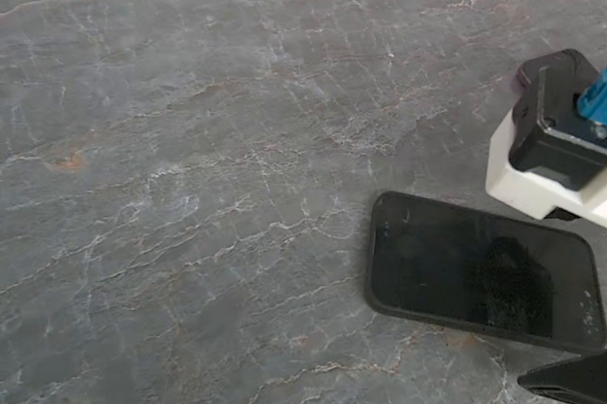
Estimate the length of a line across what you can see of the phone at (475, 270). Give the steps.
Actual span ≈ 15.2 cm
Opposite edges: (364, 247), (600, 297)
Apparent span = √((600 − 364)² + (297 − 247)²) = 241 px
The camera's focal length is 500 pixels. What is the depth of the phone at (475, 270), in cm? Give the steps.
Depth = focal length × actual span ÷ apparent span = 500 × 15.2 ÷ 241 = 31.5 cm
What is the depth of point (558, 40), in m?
0.463
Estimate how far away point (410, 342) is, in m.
0.285
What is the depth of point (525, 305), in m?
0.300
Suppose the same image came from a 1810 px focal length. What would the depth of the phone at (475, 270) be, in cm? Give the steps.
Depth = focal length × actual span ÷ apparent span = 1810 × 15.2 ÷ 241 = 114.2 cm
